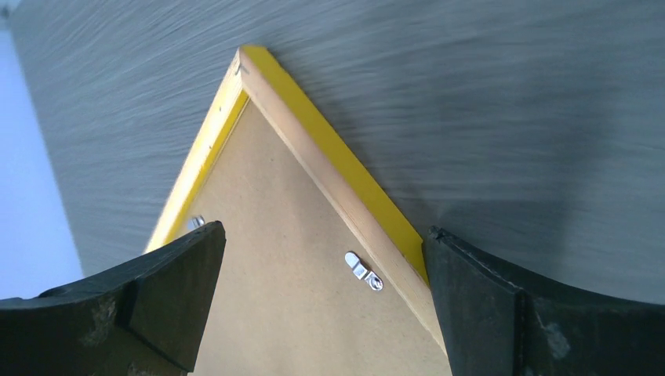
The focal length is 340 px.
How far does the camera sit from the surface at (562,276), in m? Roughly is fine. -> 0.12 m
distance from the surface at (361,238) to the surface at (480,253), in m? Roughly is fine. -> 0.06 m
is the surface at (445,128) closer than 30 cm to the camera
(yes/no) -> yes
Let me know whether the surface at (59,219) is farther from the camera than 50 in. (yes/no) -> no
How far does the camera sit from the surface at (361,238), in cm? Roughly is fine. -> 15 cm
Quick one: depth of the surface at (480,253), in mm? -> 107 mm
